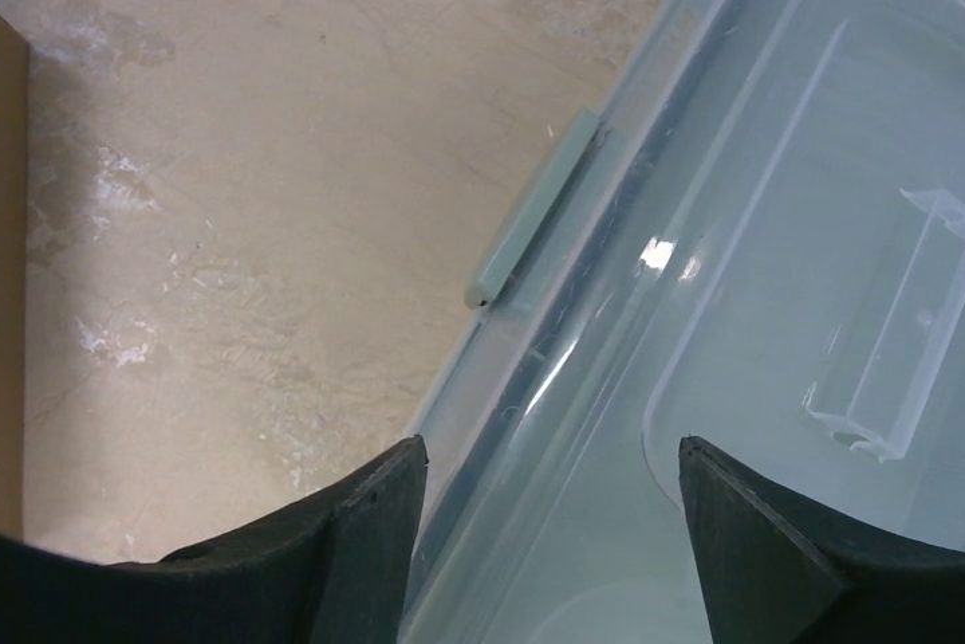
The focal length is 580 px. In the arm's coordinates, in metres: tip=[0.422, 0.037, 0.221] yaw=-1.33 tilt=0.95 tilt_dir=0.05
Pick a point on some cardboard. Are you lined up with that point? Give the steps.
Cardboard: pixel (12, 154)
Going straight down, the gripper lands at: (468, 410)
Error right in the picture: about -0.230 m
Error up in the picture: about 0.127 m
Picture right, in the arm's axes = (cos(yaw), sin(yaw)) = (cos(-1.33), sin(-1.33)) = (0.238, -0.971)
Picture up, in the arm's axes = (-sin(yaw), cos(yaw)) = (0.971, 0.238)
Move = error right * picture right + error up * picture up = -0.230 * (0.238, -0.971) + 0.127 * (0.971, 0.238) = (0.069, 0.254) m
Goal = tip + move = (0.422, 0.037) + (0.069, 0.254) = (0.491, 0.291) m
Distance to move = sqrt(0.069^2 + 0.254^2) = 0.263 m
Lined up (within 0.02 m)? 0.263 >= 0.02, so no
